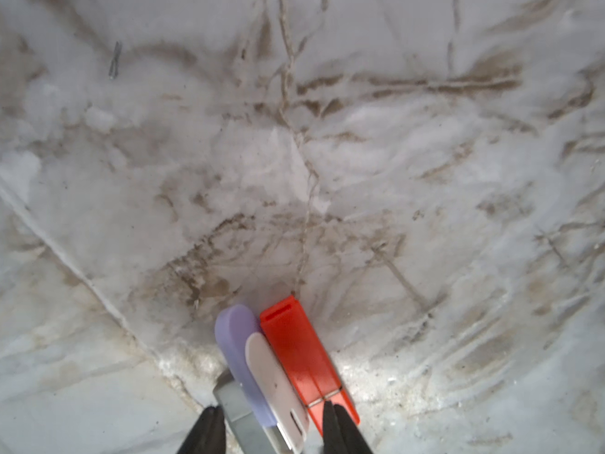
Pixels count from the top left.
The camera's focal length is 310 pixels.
**Question:** What is the depth value of point <39, 221>?
**Answer:** approx. 11.3 cm

**Question:** Tell me the distance from the camera to point <115, 202>.
**Answer:** approx. 11.4 cm

**Question:** What depth would a depth sensor at the camera report for point <105, 324>?
**Answer:** approx. 11.8 cm

**Question:** I need to know: is point <211, 228> over 22 cm from the camera?
**Answer:** nope

**Question:** Give me the direct distance from point <590, 429> to point <203, 53>.
**Answer:** approx. 20.7 cm

